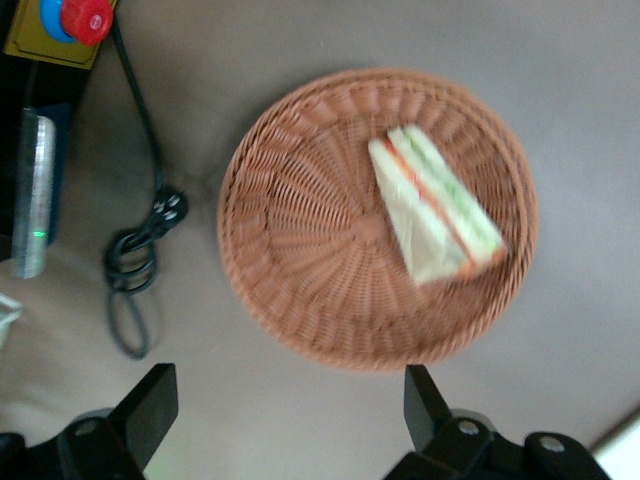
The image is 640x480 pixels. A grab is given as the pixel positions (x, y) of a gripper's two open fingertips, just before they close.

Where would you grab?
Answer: [[136, 217], [173, 239]]

